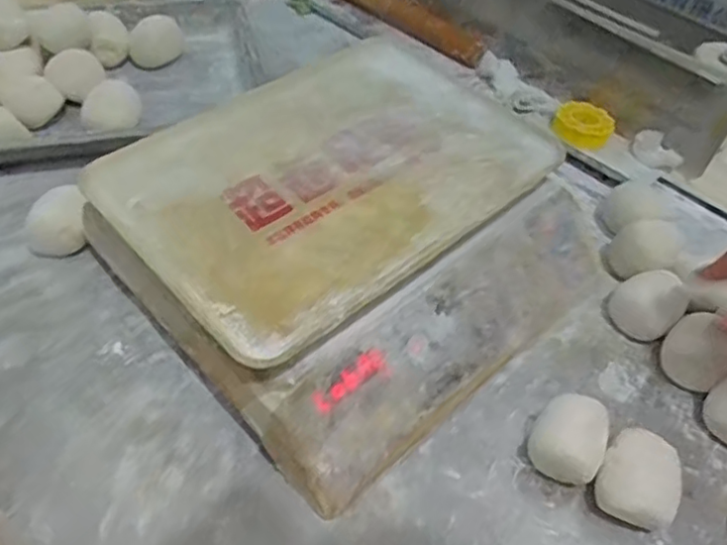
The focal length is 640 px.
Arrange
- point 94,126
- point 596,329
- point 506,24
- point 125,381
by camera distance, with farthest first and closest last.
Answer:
point 506,24
point 94,126
point 596,329
point 125,381

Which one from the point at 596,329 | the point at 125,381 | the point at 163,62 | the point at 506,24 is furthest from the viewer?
the point at 506,24

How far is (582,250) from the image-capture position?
0.58 meters

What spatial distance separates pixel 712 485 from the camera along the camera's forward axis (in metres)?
0.47

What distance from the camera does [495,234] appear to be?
1.679 feet

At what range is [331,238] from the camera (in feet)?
1.55

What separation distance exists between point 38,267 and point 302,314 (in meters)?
0.27

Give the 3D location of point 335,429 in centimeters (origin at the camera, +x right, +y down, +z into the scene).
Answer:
(-1.9, 10.5, 42.9)

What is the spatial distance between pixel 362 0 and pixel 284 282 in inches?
21.76

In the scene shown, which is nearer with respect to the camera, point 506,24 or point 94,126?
point 94,126

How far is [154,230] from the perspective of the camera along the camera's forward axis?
1.512 ft

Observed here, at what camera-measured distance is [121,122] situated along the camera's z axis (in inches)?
25.10

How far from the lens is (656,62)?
2.190 ft

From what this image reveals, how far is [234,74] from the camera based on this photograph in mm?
750

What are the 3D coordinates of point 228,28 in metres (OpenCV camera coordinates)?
(-0.164, -0.296, 0.778)

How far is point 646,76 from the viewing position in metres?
0.70

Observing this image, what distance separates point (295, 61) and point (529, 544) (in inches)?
23.43

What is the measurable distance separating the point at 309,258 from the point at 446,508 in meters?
0.20

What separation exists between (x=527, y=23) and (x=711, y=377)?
0.50 meters

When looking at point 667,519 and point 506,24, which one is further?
point 506,24

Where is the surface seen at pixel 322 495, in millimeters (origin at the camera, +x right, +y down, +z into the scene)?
(-27, 146, 419)

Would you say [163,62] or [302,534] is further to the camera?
[163,62]

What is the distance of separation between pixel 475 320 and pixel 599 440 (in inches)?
4.86
